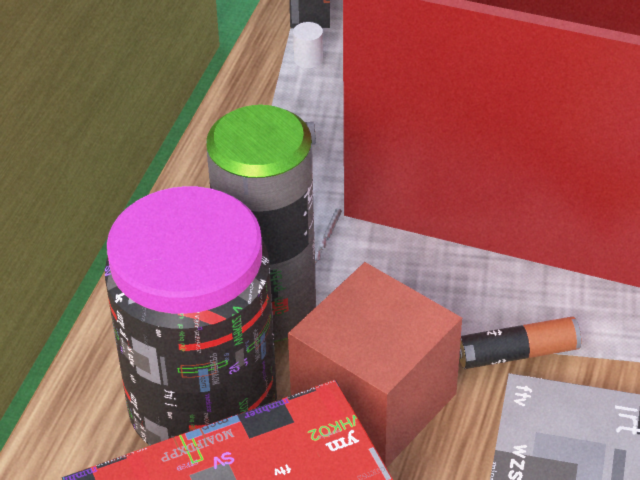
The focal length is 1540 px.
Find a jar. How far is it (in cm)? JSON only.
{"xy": [190, 310], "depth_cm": 71.4}
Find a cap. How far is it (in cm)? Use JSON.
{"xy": [308, 45], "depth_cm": 100.2}
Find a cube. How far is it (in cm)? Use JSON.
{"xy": [380, 355], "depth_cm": 76.6}
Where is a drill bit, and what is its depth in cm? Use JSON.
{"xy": [328, 233], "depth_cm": 90.5}
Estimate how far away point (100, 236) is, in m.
1.82
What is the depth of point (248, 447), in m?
0.71
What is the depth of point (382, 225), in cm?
91.5
